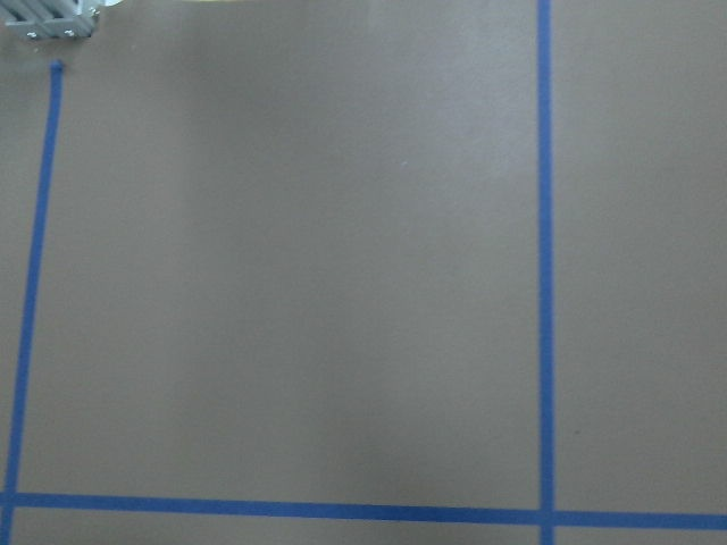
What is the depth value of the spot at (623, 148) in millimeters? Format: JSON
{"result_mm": 392}
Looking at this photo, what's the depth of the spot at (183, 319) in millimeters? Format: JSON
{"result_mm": 403}
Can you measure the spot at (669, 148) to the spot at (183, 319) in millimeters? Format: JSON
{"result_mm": 388}
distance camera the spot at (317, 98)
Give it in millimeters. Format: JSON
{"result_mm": 420}
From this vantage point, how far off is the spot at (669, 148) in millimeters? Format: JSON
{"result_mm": 389}
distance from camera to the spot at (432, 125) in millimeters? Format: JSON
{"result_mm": 408}
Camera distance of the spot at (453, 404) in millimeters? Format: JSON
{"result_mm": 376}
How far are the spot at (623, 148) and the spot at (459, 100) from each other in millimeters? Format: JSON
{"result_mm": 127}
